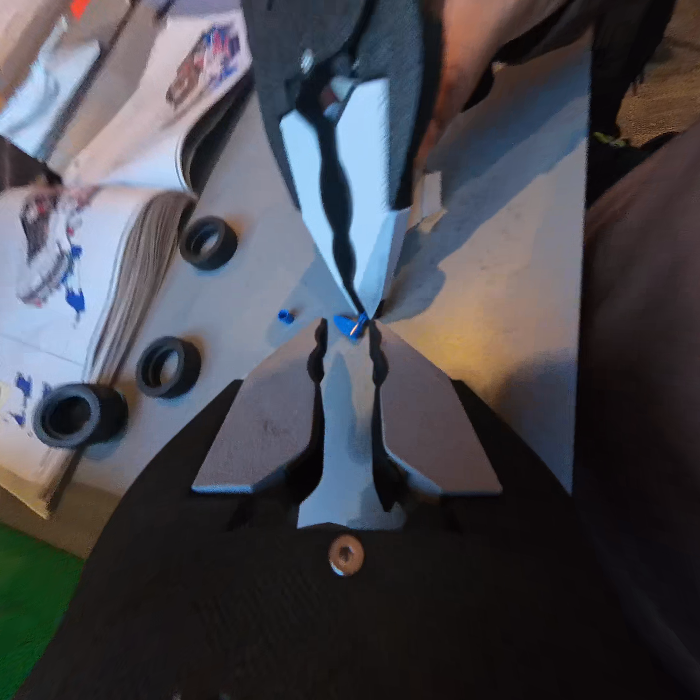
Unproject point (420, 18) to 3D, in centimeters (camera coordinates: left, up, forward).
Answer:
(-2.0, 9.4, 8.3)

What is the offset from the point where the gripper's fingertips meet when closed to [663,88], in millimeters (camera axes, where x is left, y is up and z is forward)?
(-910, 744, 700)

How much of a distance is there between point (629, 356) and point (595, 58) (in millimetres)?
874

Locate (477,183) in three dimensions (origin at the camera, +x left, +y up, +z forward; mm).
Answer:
(-79, 103, 182)

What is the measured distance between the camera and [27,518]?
0.21m

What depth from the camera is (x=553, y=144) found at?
0.17 m

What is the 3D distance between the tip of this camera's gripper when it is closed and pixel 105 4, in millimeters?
771

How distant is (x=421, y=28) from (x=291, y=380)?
10.9 cm

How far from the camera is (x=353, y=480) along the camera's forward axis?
0.15 meters

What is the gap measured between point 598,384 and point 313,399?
0.13 metres

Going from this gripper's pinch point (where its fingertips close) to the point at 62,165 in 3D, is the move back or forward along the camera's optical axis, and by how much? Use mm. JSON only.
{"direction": "forward", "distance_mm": 208}

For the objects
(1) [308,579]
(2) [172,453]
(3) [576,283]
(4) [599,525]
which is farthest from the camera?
(3) [576,283]

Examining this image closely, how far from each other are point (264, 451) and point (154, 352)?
179 mm

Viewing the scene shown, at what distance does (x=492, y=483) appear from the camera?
0.213ft

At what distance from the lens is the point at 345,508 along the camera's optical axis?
0.491 ft

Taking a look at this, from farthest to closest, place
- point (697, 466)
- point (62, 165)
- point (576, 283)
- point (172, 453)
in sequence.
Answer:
1. point (62, 165)
2. point (576, 283)
3. point (697, 466)
4. point (172, 453)

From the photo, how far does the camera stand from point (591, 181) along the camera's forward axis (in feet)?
0.66

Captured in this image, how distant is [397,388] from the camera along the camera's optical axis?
9.1 cm

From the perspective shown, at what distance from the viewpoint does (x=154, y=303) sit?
0.776ft

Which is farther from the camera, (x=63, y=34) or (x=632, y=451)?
(x=63, y=34)

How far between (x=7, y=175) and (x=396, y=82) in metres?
0.42

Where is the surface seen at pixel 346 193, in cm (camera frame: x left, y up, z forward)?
(0.2, 8.0, 15.0)

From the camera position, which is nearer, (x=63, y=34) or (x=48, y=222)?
(x=48, y=222)

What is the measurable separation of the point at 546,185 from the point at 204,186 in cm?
26.5

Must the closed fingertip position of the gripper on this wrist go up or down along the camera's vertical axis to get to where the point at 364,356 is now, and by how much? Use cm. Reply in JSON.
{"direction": "down", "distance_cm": 1.9}

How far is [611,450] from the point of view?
0.392ft
